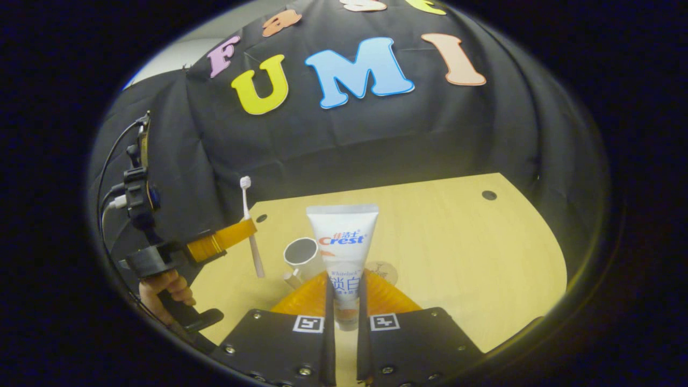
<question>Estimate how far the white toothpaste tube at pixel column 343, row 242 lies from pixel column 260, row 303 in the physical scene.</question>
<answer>Approximately 386 mm</answer>
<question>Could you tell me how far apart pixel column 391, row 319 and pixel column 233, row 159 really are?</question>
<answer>Approximately 1055 mm</answer>
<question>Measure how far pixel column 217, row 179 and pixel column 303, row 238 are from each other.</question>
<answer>Approximately 939 mm</answer>
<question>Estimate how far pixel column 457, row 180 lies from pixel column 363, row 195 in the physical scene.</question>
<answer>Approximately 384 mm</answer>
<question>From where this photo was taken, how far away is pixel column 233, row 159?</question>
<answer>Approximately 816 mm</answer>
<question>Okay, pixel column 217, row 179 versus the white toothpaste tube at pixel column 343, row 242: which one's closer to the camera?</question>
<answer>The white toothpaste tube at pixel column 343, row 242</answer>
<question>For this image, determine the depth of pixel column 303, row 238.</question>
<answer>Approximately 344 mm</answer>
